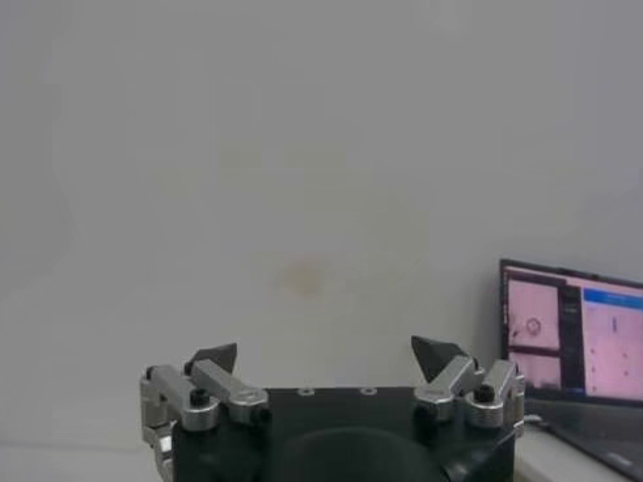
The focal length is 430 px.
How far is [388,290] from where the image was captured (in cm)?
78.3

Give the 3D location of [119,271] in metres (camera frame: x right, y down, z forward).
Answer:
(-0.326, 0.050, 0.683)

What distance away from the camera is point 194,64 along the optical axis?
71.1 cm

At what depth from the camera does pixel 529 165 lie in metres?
0.847

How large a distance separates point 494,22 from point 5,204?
913 mm

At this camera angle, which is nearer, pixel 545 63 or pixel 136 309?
pixel 136 309

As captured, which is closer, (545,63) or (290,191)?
(290,191)

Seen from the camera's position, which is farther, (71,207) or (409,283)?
(409,283)

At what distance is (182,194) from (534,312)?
646 mm

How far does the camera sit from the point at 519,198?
842mm

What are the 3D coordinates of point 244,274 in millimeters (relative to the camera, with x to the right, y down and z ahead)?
(-131, 56, 724)

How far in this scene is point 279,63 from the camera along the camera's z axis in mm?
741

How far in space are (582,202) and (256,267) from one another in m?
0.657

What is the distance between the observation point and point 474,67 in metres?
0.821

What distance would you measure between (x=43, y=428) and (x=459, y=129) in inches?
34.14

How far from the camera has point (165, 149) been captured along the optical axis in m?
0.699

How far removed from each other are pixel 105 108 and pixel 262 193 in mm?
285

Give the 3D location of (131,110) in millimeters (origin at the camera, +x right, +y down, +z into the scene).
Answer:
(-308, -211, 689)

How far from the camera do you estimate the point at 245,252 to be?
28.53 inches

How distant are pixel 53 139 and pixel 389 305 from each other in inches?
24.65

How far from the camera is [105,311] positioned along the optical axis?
2.221 feet
